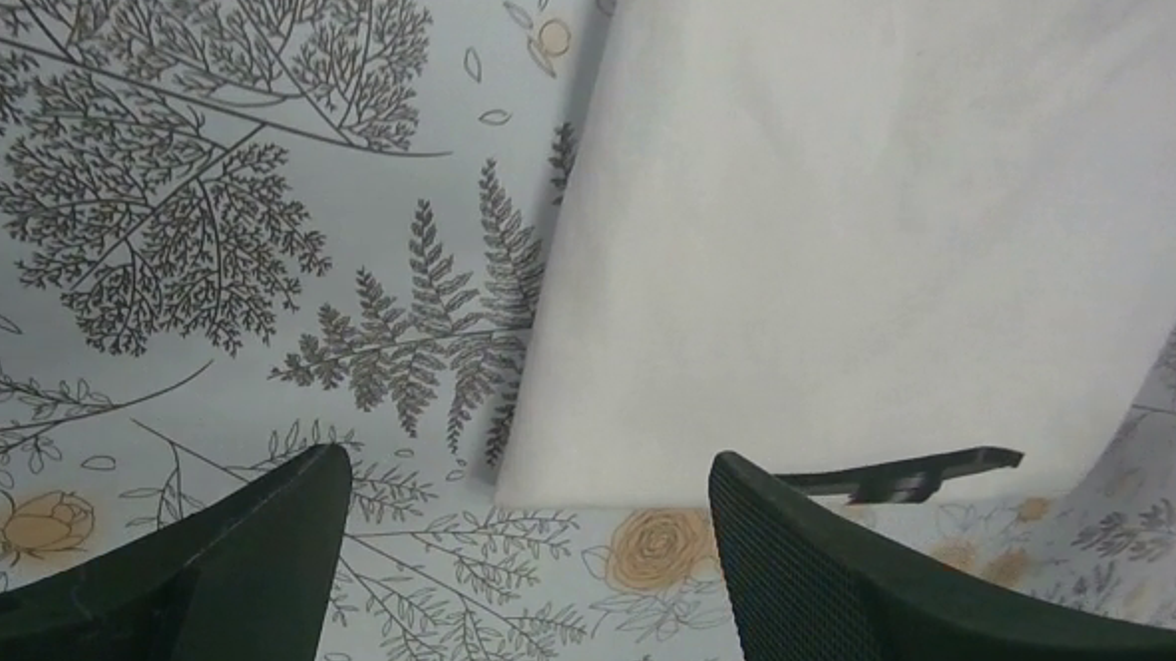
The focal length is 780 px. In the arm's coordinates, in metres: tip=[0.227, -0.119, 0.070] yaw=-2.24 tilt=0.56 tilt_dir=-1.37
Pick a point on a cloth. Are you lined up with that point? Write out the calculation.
Cloth: pixel (870, 229)
Where the gripper would land: (441, 352)
Error right in the image ≈ 0.120 m
Error up in the image ≈ 0.022 m
Image right, in the arm's axes = (cos(yaw), sin(yaw)) = (cos(-2.24), sin(-2.24)) = (-0.620, -0.784)
Image up, in the arm's axes = (-sin(yaw), cos(yaw)) = (0.784, -0.620)
Move = error right × image right + error up × image up = 0.120 × (-0.620, -0.784) + 0.022 × (0.784, -0.620) = (-0.057, -0.108) m
Target = tip + move = (0.227, -0.119) + (-0.057, -0.108) = (0.170, -0.227) m
Distance to move = √((-0.057)² + (-0.108)²) = 0.122 m
Lined up (within 0.02 m)? 0.122 ≥ 0.02, so no
